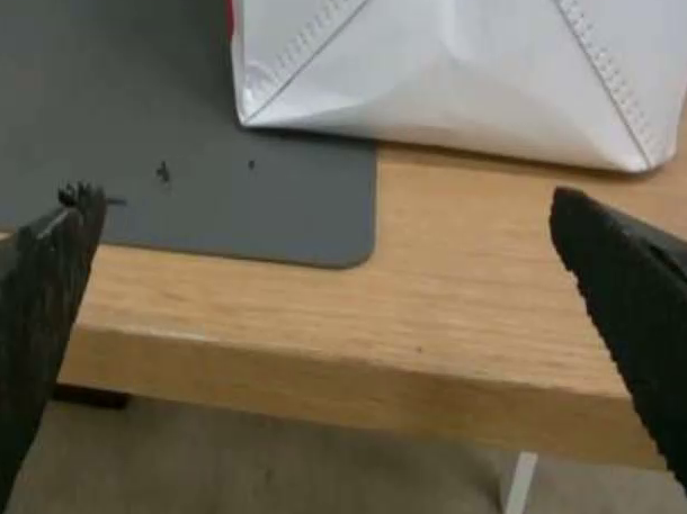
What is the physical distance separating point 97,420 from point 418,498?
28.52 inches

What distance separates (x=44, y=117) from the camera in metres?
0.29

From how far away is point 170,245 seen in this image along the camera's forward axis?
0.716 ft

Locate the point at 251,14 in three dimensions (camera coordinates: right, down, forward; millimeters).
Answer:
(-45, -90, 262)

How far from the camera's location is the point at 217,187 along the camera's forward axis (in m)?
0.25

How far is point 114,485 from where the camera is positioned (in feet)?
3.71

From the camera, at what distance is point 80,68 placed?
0.34 meters

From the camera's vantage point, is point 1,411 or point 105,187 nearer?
point 1,411

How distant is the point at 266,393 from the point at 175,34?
27.4 cm

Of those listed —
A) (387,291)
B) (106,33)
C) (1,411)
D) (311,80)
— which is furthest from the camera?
(106,33)

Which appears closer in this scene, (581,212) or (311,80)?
(581,212)

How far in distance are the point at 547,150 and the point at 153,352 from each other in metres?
0.19

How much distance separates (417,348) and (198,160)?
135 millimetres

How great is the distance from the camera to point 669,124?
0.26 m

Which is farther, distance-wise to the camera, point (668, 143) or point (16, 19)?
point (16, 19)

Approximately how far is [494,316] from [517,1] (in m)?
0.11

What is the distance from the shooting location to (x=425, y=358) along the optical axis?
0.632 ft

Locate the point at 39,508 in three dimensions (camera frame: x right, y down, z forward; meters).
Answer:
(-0.616, 0.385, 1.079)

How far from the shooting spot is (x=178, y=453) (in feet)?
3.92

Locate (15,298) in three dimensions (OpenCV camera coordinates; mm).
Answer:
(-53, 5, 83)

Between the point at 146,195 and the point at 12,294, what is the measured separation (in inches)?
6.49

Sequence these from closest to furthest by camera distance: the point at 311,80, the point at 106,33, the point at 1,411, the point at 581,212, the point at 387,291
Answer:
the point at 1,411, the point at 581,212, the point at 387,291, the point at 311,80, the point at 106,33

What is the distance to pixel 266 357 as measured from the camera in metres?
0.19
